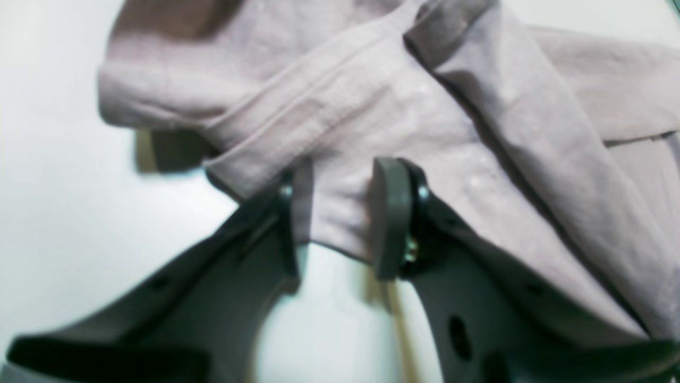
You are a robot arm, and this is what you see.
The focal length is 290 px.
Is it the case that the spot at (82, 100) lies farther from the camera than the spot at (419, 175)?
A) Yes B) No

A)

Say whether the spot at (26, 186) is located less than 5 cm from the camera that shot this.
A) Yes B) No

B)

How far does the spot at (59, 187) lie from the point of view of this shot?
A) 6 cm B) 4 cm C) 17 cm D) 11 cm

D)

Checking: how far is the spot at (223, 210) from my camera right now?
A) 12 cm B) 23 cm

A)

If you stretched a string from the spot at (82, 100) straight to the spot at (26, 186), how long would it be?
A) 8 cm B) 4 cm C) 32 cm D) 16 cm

B)

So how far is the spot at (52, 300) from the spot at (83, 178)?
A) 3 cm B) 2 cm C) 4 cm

C)

